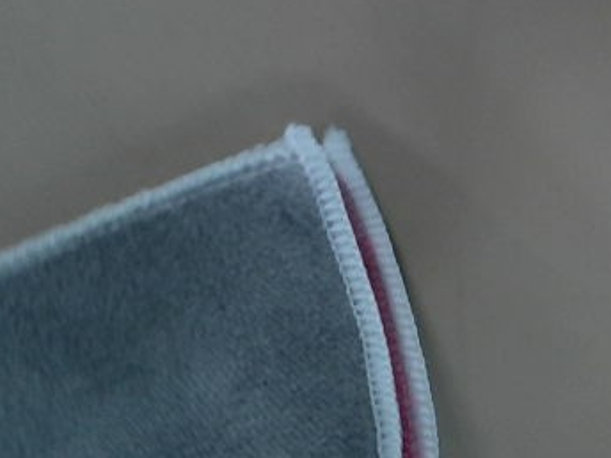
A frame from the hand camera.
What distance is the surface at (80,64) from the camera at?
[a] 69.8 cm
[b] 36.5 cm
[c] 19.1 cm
c
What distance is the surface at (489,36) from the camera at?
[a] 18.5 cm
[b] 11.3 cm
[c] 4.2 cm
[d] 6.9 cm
a
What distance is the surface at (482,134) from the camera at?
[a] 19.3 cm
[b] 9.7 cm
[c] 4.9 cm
a
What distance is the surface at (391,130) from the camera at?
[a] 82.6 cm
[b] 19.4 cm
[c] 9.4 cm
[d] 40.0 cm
b
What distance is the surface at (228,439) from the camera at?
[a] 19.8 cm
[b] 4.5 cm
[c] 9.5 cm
a
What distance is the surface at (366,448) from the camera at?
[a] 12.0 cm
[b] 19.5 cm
b
